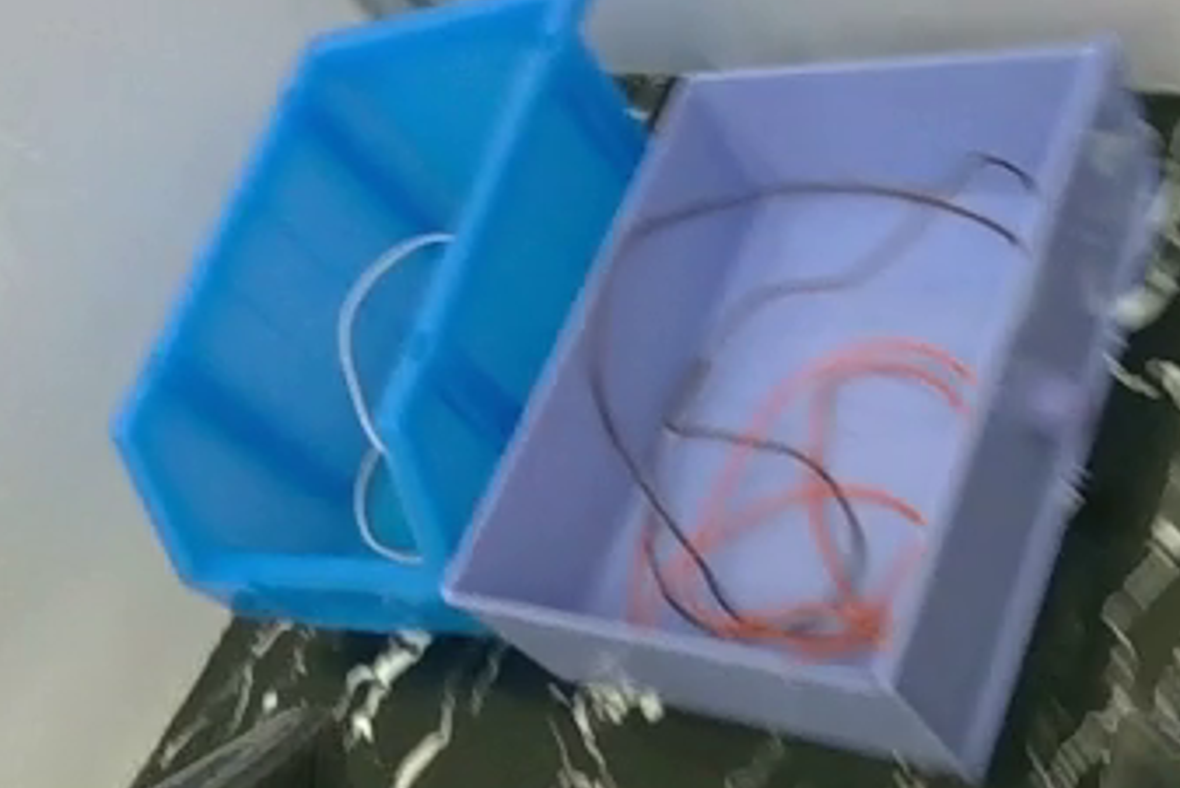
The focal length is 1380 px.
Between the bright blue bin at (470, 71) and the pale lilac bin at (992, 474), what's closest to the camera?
The pale lilac bin is nearer.

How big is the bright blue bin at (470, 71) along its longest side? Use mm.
Roughly 256 millimeters.

